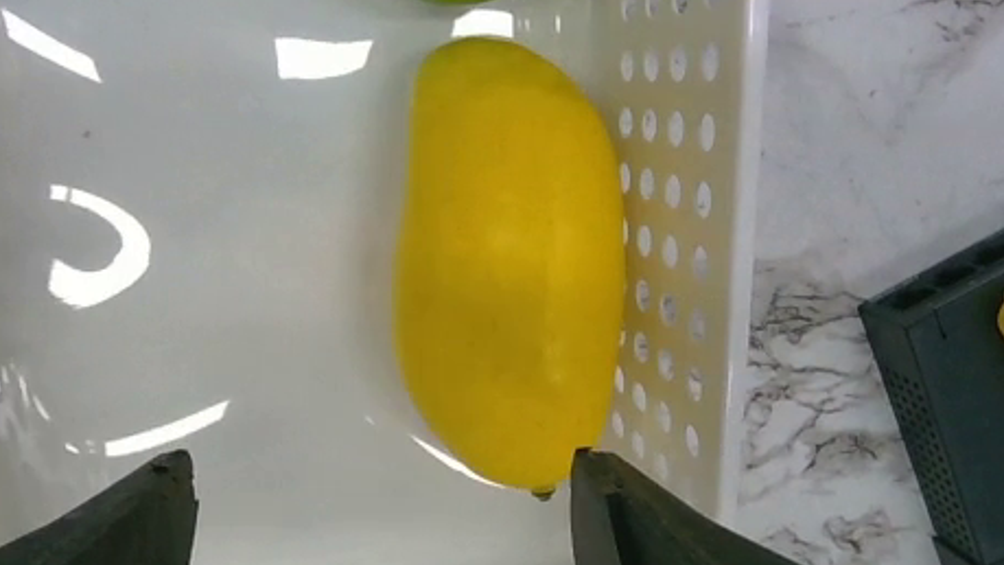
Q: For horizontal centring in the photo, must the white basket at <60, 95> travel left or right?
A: right
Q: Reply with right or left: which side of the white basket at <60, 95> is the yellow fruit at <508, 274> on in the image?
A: right
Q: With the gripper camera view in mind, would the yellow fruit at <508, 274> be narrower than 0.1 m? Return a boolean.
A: true
